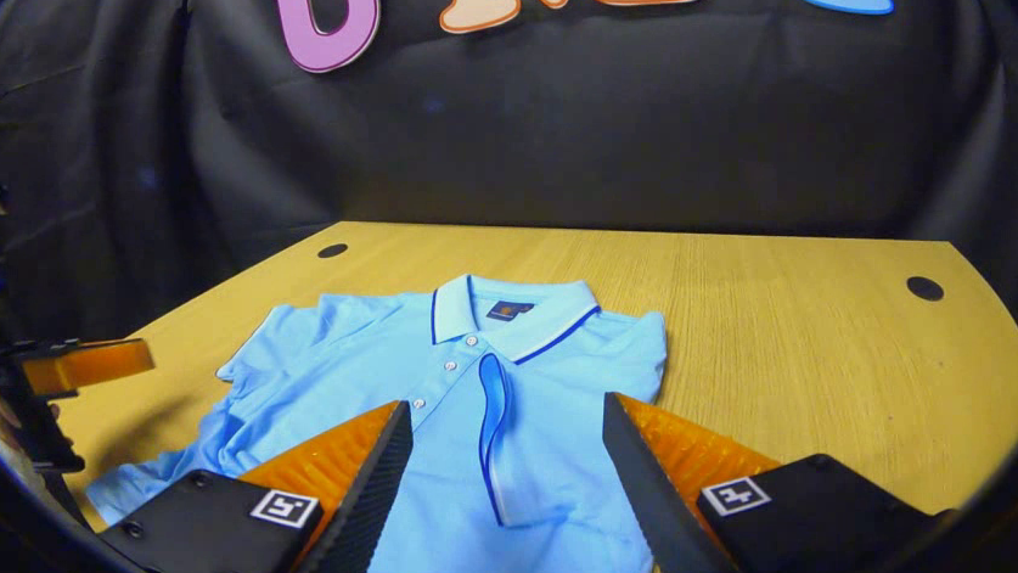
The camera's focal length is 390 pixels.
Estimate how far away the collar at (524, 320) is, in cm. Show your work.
True span ~ 14.4 cm
Endpoints: (432, 315), (579, 323)
Span in the image = sqrt((579 - 432)**2 + (323 - 315)**2) = 147 px
Distance = focal length * true span / span in the image = 390 * 14.4 / 147 = 38.2 cm
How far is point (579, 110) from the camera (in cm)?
48.6
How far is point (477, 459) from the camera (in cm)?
21.7
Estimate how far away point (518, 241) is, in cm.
55.8
